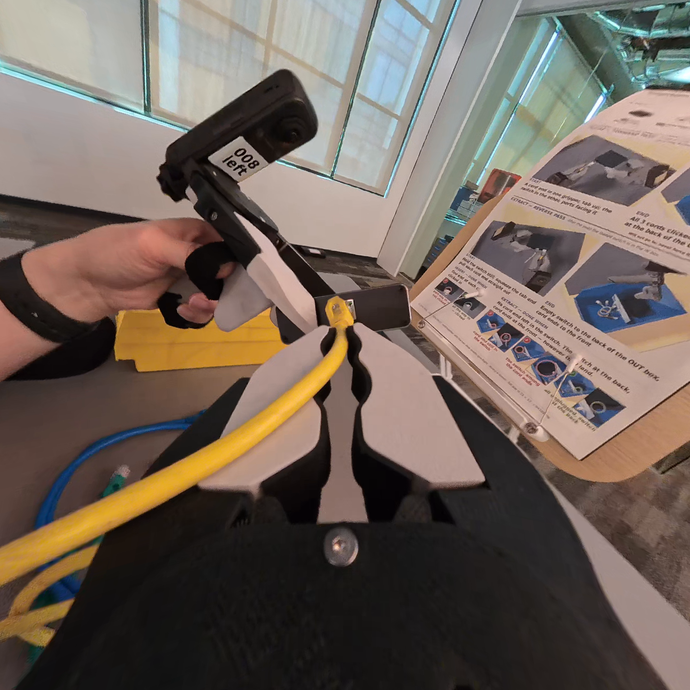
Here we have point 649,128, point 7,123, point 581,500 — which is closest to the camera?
point 649,128

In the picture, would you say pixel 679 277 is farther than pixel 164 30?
No

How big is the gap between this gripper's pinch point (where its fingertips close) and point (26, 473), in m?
0.317

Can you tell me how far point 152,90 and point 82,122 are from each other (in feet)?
1.653

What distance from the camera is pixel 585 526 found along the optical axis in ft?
1.339

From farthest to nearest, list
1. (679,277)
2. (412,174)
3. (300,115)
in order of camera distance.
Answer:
(412,174), (679,277), (300,115)

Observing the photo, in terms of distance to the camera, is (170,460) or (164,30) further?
(164,30)

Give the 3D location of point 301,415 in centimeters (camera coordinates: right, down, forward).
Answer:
(-1.2, 2.0, 8.2)

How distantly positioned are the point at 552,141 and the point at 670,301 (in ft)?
17.729

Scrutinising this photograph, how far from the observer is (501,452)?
2.80 inches

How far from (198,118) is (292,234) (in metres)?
1.157

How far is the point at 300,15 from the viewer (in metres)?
2.138

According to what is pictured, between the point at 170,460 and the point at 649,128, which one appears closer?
the point at 170,460

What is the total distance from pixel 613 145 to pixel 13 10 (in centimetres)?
294.0

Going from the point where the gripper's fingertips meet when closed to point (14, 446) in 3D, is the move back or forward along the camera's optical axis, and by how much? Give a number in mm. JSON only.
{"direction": "forward", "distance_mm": 119}

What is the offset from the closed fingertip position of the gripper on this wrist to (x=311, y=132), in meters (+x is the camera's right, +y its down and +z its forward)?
(-0.023, -0.151, 0.069)

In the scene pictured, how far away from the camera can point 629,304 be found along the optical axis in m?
0.293

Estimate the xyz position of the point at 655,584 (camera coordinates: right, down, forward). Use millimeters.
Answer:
(1306, 1007, 1219)

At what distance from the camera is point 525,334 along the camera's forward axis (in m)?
0.350

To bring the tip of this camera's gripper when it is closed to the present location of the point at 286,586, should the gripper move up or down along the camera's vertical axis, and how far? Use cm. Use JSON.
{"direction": "down", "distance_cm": 4.5}

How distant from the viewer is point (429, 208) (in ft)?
11.251

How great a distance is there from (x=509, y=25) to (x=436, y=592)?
3.797 m

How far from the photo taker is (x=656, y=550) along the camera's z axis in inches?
54.18

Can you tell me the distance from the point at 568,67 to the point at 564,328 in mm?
5121

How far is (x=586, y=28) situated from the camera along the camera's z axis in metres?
3.062

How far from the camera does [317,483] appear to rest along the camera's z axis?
0.076m

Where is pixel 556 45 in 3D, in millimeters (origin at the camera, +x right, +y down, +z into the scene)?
(2337, -3304, 3193)
